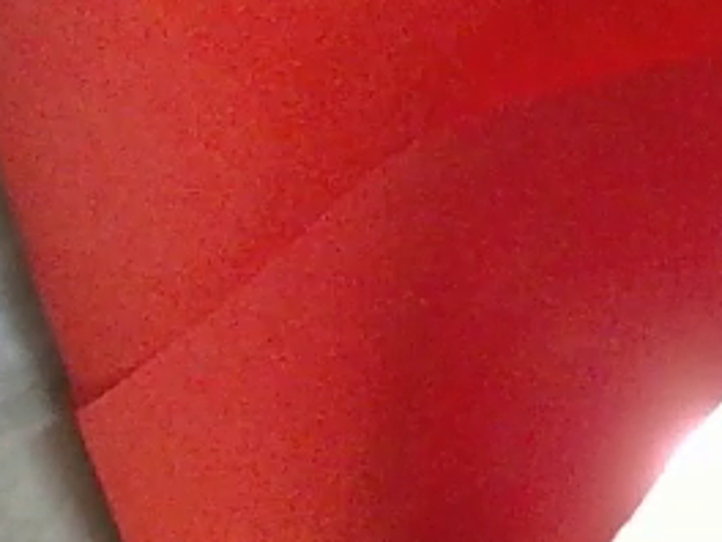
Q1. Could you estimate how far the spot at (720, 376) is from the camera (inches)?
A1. 2.4 inches.

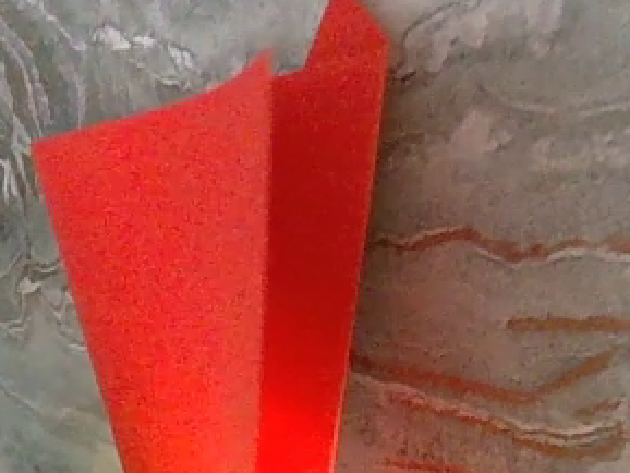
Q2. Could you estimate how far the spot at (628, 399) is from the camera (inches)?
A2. 3.4 inches.

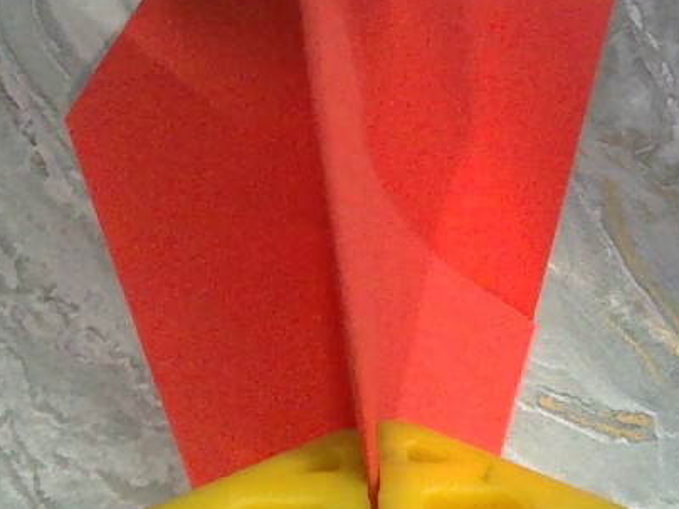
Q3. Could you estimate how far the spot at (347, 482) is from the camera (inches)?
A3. 3.0 inches.

